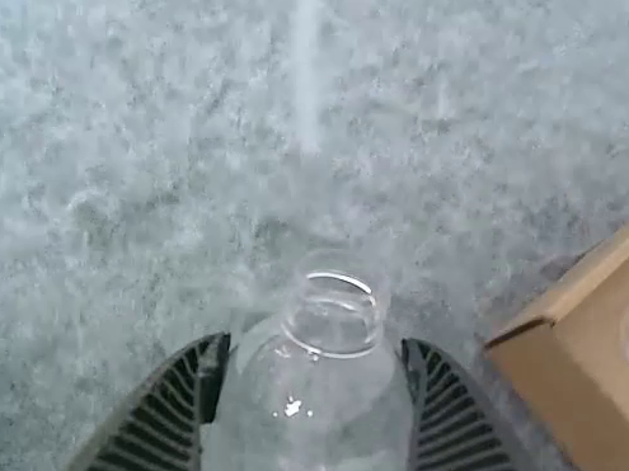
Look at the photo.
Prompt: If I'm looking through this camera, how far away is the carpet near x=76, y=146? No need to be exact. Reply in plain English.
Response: The carpet near x=76, y=146 lies at roughly 24 centimeters from the camera.

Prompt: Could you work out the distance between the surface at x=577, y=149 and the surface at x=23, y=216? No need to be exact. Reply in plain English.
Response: The surface at x=577, y=149 and the surface at x=23, y=216 are 25 centimeters apart.

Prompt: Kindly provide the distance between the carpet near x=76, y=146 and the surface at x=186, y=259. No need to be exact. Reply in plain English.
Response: The 3D distance between the carpet near x=76, y=146 and the surface at x=186, y=259 comes to 7 centimeters.

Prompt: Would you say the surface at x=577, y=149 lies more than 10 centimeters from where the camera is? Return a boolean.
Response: True

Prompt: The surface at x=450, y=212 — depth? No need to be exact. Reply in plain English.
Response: The surface at x=450, y=212 lies at roughly 25 centimeters from the camera.

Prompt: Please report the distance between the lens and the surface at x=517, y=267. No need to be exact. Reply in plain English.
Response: From the viewpoint of this photo, the surface at x=517, y=267 is 25 centimeters away.

